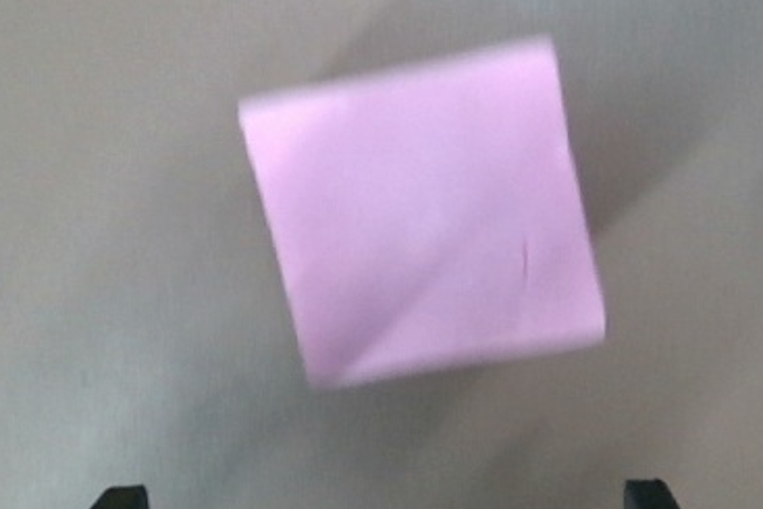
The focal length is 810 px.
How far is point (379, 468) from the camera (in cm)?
23.6
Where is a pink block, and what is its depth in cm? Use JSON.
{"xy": [418, 185], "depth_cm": 15.9}
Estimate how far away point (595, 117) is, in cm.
21.2
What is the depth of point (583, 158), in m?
0.21
